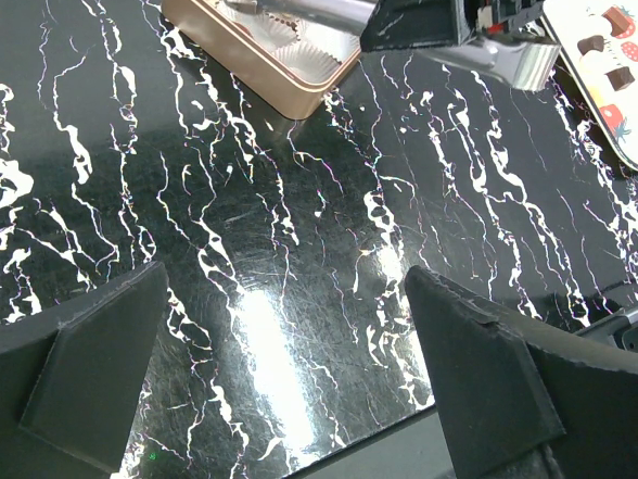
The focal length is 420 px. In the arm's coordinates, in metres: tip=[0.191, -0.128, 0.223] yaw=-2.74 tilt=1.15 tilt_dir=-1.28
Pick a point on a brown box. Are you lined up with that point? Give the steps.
Brown box: at (296, 98)
Where the gripper would land if lowered straight down: (222, 312)
Error right in the image: about 0.049 m
Error up in the image: about 0.185 m
Image right, in the arm's axes = (cos(yaw), sin(yaw)) = (cos(-2.74), sin(-2.74)) = (-0.920, -0.391)
Image up, in the arm's axes = (-sin(yaw), cos(yaw)) = (0.391, -0.920)
Move = error right * image right + error up * image up = 0.049 * (-0.920, -0.391) + 0.185 * (0.391, -0.920) = (0.027, -0.189) m
Target = tip + move = (0.191, -0.128) + (0.027, -0.189) = (0.218, -0.317) m
Length of the move = sqrt(0.027^2 + (-0.189)^2) = 0.191 m
Lined up (within 0.02 m)? 0.191 >= 0.02, so no
